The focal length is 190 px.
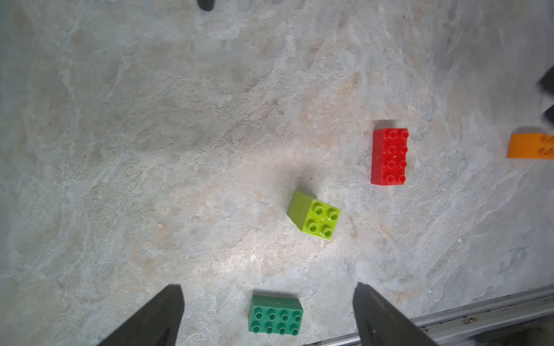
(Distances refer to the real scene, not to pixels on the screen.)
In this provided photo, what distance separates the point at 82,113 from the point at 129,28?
0.09m

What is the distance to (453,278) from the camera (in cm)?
28.5

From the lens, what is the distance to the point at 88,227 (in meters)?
0.20

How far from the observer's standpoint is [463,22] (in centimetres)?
23.7

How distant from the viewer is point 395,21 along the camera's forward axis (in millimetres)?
224

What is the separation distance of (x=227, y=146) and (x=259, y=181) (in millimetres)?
51

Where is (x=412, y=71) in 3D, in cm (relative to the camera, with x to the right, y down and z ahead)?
(17.3, -12.6, 23.5)

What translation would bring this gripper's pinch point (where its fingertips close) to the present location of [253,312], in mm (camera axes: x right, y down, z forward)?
(-19, 89, 128)

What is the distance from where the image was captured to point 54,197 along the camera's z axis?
19.3 cm

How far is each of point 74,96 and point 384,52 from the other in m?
0.33

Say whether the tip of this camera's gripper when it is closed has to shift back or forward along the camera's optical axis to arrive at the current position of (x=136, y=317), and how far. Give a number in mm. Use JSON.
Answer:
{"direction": "back", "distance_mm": 23}

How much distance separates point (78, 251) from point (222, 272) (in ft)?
0.49

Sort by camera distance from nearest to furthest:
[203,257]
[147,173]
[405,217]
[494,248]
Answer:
[147,173] < [203,257] < [405,217] < [494,248]

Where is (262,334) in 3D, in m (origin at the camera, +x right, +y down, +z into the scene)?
(-0.009, 0.183, 0.248)

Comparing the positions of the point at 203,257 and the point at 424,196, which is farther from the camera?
the point at 424,196

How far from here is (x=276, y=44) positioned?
20.8cm

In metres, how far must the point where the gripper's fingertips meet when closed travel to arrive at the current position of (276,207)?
0.14

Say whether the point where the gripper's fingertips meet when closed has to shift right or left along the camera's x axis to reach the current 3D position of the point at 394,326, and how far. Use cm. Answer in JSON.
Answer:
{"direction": "right", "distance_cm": 4.2}

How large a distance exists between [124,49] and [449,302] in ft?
1.68

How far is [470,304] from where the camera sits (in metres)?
0.30

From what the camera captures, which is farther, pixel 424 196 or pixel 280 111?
pixel 424 196

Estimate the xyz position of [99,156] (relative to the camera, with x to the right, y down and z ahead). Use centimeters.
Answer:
(-17.1, -2.4, 19.5)

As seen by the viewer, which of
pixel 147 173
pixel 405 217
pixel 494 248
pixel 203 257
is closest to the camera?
pixel 147 173

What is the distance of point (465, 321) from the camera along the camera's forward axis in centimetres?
30.2

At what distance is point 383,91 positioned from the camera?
23.3 cm

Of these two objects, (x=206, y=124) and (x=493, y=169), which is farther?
(x=493, y=169)

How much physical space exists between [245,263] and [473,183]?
328 mm
